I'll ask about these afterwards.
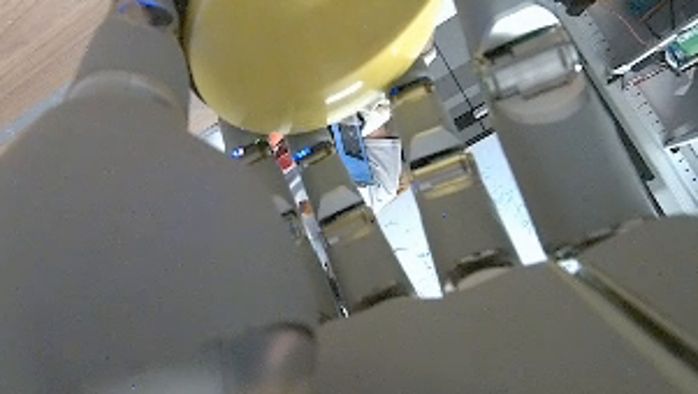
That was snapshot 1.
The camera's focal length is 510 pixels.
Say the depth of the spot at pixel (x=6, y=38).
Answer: 1.0 ft, roughly.
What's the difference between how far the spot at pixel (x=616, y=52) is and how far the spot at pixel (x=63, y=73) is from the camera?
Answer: 5.9 ft, approximately.
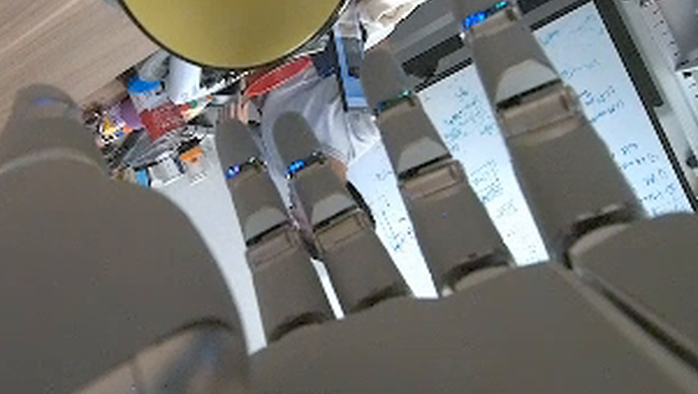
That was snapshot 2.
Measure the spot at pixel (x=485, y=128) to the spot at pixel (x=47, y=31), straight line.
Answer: That's roughly 5.9 ft.
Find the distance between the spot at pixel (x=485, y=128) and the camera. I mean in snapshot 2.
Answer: Around 6.5 ft.
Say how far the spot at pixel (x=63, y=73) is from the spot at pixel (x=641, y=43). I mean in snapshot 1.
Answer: approx 7.3 ft
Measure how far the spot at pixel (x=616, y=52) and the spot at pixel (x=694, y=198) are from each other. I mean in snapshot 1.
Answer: 1.8 ft
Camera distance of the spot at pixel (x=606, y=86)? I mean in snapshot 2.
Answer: Its depth is about 6.5 ft.
